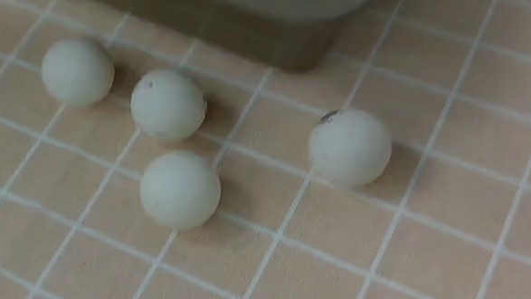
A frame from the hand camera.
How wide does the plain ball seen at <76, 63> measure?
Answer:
0.04 m
